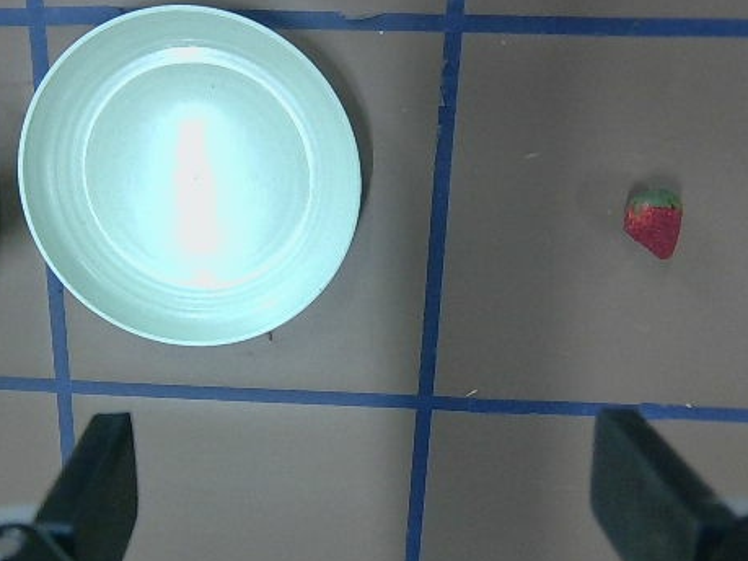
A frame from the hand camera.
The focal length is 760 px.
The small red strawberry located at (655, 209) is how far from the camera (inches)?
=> 16.7 in.
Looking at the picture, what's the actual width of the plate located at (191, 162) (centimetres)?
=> 19.5 cm.
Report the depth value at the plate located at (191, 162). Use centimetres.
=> 45.1 cm.
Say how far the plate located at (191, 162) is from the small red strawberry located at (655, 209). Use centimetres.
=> 26.6 cm.
